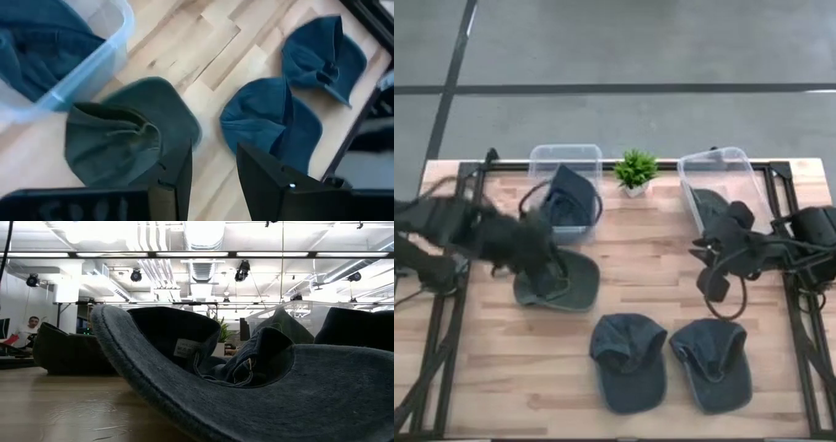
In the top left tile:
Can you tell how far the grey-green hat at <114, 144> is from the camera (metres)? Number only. 0.343
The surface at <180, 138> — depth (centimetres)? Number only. 36.3
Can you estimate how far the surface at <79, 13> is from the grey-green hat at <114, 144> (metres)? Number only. 0.256
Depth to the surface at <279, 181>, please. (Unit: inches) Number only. 2.5
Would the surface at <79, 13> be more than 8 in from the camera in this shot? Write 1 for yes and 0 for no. 1
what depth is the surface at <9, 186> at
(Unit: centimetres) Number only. 31.7
